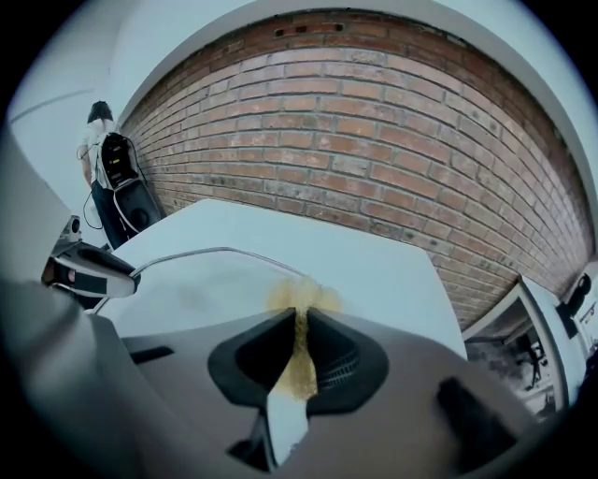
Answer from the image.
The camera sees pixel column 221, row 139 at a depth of 0.485 m.
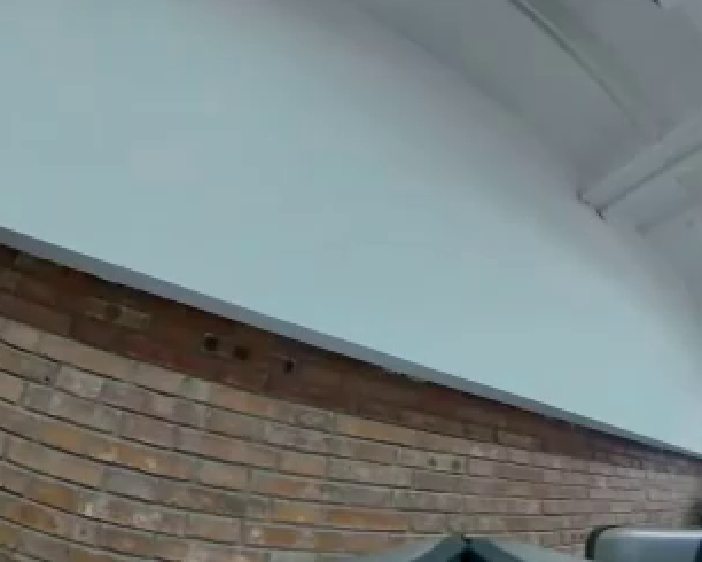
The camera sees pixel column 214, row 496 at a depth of 0.697 m.
